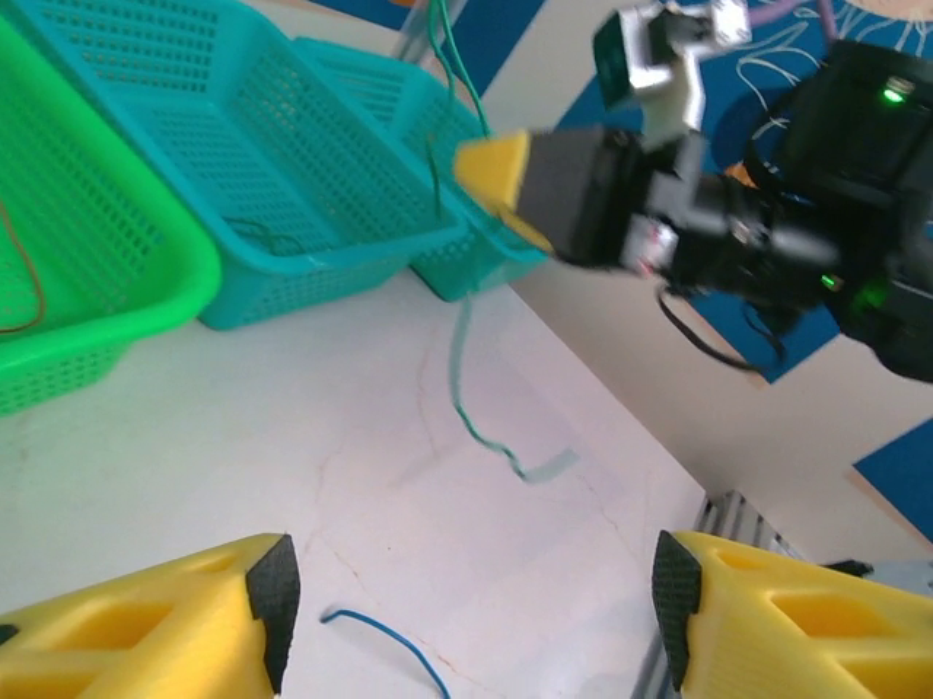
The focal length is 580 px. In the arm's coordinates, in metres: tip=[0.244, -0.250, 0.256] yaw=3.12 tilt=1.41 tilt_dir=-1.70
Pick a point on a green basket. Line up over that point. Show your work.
Green basket: at (127, 265)
Going straight down, the gripper lands: below the picture
Offset right in the picture ≈ -0.130 m
Offset up in the picture ≈ 0.245 m
Picture right, in the arm's axes = (cos(yaw), sin(yaw)) = (cos(3.12), sin(3.12)) = (-1.000, 0.022)
Picture up, in the arm's axes = (-sin(yaw), cos(yaw)) = (-0.022, -1.000)
Move = offset right × picture right + offset up × picture up = -0.130 × (-1.000, 0.022) + 0.245 × (-0.022, -1.000) = (0.125, -0.248) m
New position = tip + move = (0.244, -0.250) + (0.125, -0.248) = (0.369, -0.498) m
Length of the move = √(0.125² + (-0.248)²) = 0.278 m
Lined up before moving (within 0.02 m)? 0.278 ≥ 0.02, so no
